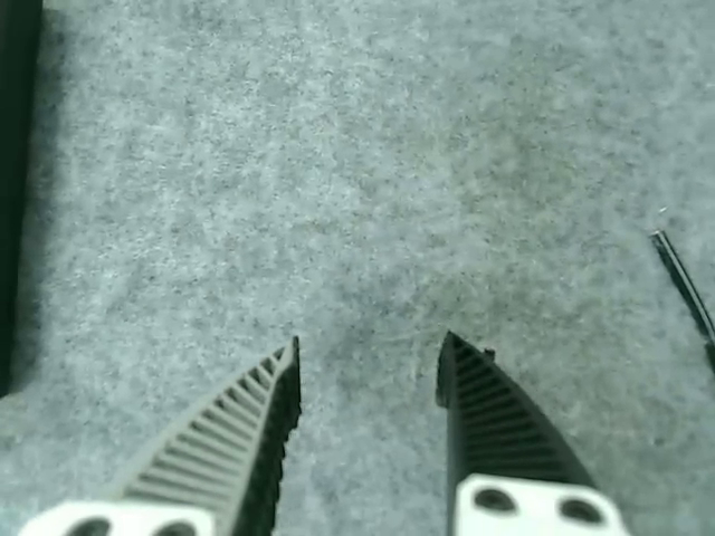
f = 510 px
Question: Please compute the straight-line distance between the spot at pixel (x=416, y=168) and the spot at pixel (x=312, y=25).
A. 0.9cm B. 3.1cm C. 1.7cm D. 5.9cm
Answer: D

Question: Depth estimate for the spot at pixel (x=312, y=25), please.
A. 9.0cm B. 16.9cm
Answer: B

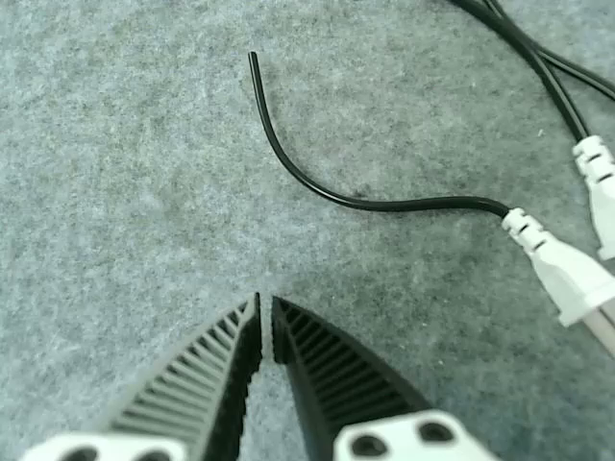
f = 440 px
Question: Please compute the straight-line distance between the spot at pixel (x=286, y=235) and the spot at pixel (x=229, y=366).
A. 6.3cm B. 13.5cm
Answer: A

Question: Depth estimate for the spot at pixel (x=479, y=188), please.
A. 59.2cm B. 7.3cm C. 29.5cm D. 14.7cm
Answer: D

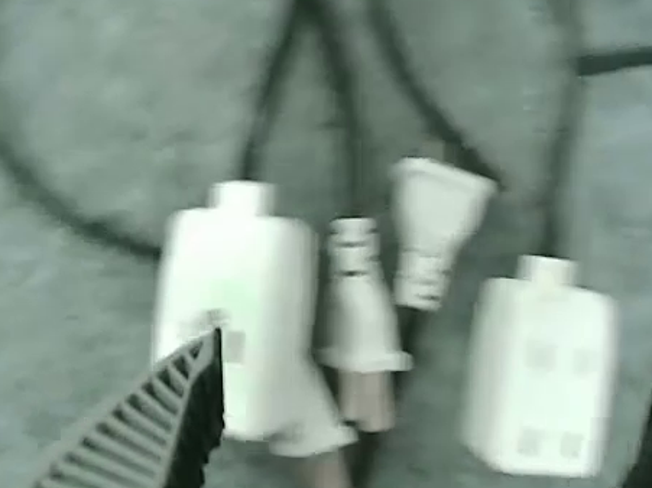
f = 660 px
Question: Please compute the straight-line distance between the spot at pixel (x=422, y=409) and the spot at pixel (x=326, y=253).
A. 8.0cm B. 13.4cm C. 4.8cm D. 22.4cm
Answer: C

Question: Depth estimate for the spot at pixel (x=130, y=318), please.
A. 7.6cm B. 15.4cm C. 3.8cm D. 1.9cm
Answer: B

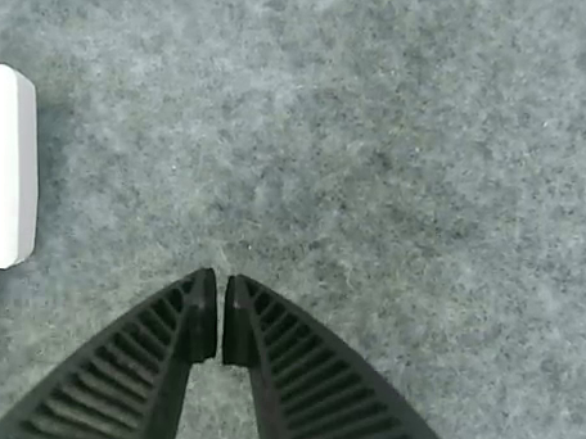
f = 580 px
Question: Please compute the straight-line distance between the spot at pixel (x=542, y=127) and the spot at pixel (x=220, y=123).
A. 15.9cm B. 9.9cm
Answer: B

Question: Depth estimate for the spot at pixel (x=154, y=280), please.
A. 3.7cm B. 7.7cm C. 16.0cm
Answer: C

